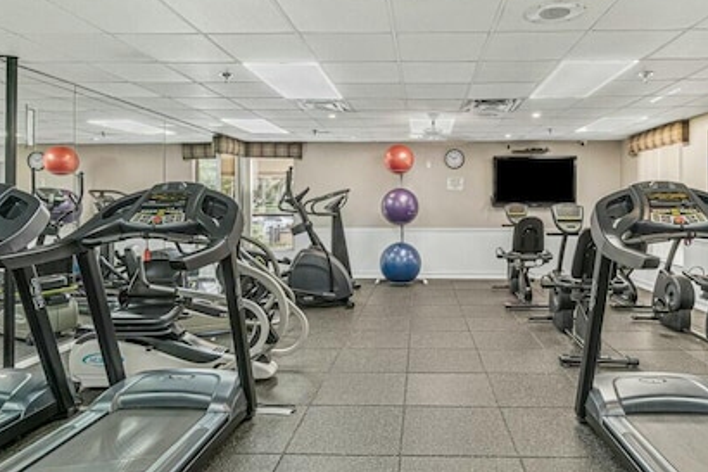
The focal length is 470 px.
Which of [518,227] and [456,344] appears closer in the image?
[456,344]

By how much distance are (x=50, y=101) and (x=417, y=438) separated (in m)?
4.96

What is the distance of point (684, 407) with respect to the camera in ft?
7.94

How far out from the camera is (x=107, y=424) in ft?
8.95

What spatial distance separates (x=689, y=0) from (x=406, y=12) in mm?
1648

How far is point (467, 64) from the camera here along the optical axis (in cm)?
374

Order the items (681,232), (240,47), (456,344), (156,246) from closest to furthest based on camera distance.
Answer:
(681,232) → (240,47) → (456,344) → (156,246)

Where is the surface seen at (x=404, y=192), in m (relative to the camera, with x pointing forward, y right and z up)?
(7.69, 0.89, 0.73)

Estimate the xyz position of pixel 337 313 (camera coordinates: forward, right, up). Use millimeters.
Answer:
(5817, -150, -919)

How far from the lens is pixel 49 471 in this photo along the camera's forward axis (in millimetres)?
2320

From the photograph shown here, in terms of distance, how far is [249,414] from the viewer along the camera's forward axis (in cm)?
306

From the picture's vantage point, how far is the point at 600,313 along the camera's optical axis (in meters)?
2.58

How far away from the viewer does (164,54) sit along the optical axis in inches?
149

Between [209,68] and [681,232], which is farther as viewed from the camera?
[209,68]

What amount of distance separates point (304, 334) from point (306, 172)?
216 inches

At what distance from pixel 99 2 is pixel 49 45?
1.13 meters

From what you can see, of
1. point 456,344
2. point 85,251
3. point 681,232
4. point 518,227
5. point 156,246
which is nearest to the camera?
point 681,232

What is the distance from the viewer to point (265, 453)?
8.84 ft

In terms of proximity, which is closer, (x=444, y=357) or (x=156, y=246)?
(x=444, y=357)

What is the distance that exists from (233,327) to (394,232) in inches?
219

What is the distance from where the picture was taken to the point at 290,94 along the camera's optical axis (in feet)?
16.1

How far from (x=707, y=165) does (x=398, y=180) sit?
4.81 m

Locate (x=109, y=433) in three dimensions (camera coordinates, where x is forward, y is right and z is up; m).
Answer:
(2.64, -1.20, -0.98)
